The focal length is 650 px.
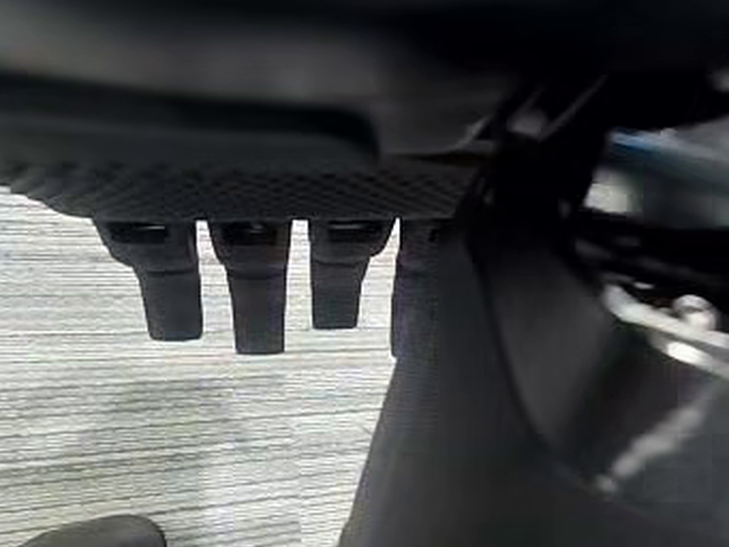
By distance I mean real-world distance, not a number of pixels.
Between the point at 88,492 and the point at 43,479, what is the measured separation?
36 mm

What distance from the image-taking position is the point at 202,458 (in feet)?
1.78

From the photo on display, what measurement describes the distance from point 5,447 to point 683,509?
1.823 feet

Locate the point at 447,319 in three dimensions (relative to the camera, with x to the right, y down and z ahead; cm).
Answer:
(0.8, 0.4, 6.1)

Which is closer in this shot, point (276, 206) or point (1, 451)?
point (276, 206)

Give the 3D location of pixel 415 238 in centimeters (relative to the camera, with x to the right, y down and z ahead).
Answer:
(0.9, -0.6, 12.1)

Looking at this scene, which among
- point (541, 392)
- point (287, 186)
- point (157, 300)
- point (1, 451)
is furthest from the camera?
point (1, 451)

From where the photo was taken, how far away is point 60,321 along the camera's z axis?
52.3 centimetres

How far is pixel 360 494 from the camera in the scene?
7.6 centimetres

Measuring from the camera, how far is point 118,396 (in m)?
0.53

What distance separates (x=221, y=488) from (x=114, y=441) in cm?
9.8

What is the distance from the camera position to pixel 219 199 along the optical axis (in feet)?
0.27

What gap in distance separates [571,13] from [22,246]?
557 mm

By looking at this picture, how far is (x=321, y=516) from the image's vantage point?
573mm

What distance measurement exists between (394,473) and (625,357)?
0.087 feet

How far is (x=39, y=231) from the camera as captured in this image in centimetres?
52.7

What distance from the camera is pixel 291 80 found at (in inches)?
2.18

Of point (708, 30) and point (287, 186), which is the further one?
point (287, 186)

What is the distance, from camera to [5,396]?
0.50m

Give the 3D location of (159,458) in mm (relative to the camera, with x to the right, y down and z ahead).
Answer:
(-172, 155, 532)

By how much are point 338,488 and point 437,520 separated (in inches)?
21.72

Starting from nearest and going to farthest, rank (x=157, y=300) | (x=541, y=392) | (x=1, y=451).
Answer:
(x=541, y=392), (x=157, y=300), (x=1, y=451)

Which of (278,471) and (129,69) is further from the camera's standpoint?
(278,471)
